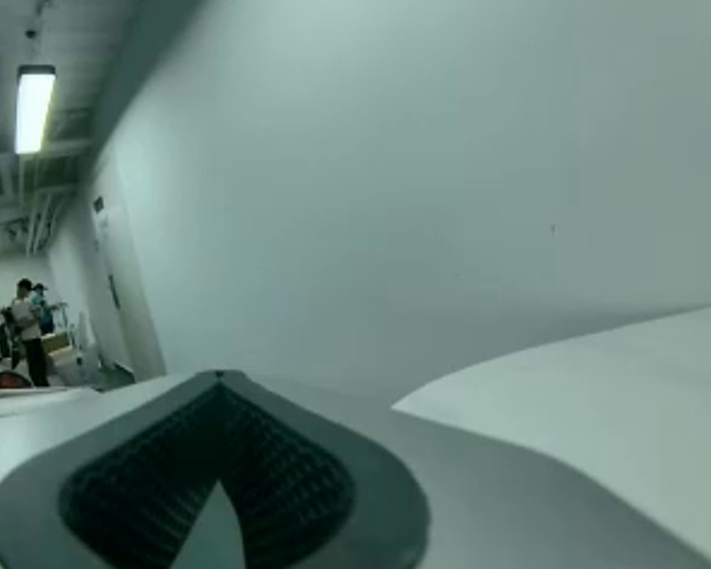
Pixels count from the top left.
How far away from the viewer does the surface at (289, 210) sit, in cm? About 122.0 cm.
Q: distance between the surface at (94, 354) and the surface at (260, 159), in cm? About 483.5 cm.
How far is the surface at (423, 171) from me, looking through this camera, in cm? About 89.2 cm.
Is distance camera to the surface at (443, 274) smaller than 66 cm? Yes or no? No.
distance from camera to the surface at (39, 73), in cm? About 115.4 cm.
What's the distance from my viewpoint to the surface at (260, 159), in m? About 1.231 m.
